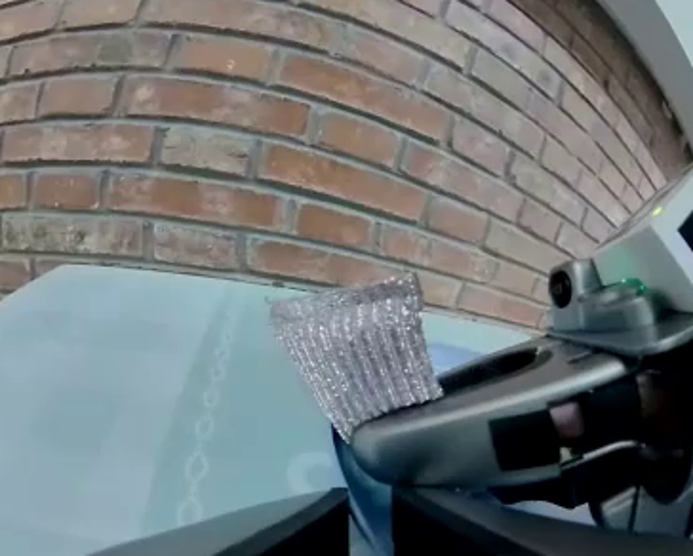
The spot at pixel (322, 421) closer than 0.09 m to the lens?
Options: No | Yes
No

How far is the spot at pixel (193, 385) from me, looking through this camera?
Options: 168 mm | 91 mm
168 mm

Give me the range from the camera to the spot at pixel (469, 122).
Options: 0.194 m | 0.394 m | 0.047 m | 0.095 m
0.394 m

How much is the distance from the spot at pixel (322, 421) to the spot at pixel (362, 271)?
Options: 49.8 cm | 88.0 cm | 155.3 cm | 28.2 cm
28.2 cm

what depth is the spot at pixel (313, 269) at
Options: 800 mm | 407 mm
407 mm

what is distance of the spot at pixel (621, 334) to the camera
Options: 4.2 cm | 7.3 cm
7.3 cm

